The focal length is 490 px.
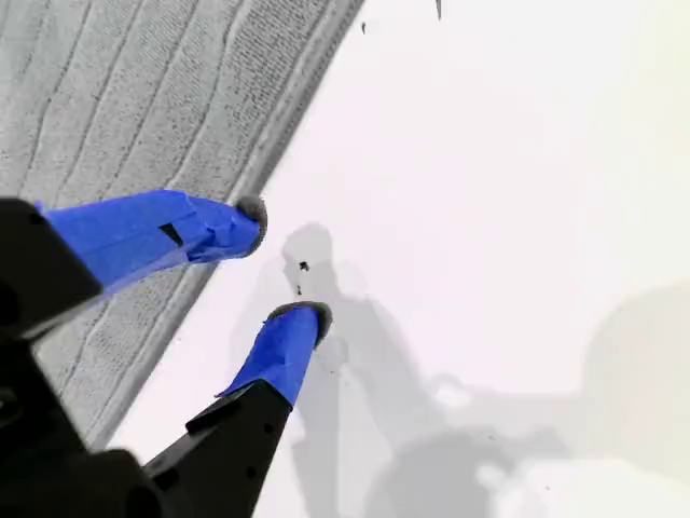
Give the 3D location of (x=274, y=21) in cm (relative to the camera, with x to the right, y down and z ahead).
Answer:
(-2.7, -8.5, 17.5)

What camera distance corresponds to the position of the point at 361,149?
0.550 feet

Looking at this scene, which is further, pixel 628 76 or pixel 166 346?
pixel 166 346

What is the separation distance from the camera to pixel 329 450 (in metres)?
0.180

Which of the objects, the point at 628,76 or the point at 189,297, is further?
the point at 189,297

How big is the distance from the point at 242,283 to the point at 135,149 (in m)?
0.080

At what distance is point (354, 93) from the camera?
167 mm

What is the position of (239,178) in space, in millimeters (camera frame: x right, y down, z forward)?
(-42, -31, 189)

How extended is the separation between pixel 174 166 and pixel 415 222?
0.352 ft

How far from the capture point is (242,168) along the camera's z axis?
189 mm

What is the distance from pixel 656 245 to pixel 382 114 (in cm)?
9.2

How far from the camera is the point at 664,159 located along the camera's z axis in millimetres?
137

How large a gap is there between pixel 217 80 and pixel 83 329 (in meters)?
0.131

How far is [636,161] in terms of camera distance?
13.9 cm

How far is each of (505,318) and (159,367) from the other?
0.146 m

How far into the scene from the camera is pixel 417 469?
6.71 inches

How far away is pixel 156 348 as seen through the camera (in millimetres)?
211

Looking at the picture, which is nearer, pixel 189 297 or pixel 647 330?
pixel 647 330

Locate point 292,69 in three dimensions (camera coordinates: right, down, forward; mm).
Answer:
(-20, -67, 174)

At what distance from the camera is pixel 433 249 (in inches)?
6.37

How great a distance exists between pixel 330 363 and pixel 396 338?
0.088ft
